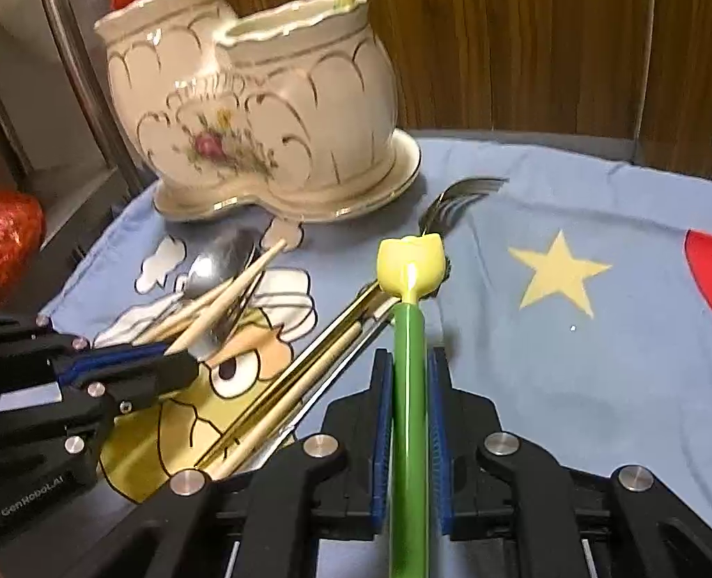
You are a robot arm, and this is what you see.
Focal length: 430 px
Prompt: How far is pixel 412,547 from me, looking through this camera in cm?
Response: 9.4 centimeters.

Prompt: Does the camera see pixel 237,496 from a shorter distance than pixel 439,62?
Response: Yes.

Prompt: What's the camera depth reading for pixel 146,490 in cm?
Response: 15.7 centimeters.

